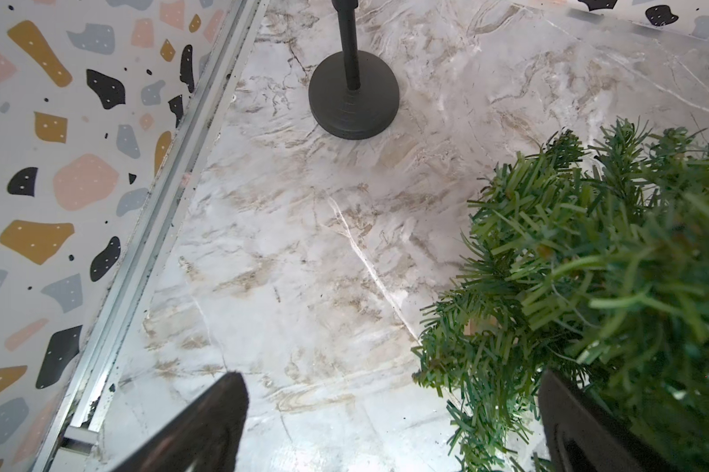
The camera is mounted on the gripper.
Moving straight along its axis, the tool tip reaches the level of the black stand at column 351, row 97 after thirty-three centimetres.
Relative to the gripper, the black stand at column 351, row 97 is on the left.
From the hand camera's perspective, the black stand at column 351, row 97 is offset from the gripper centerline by four centimetres up.
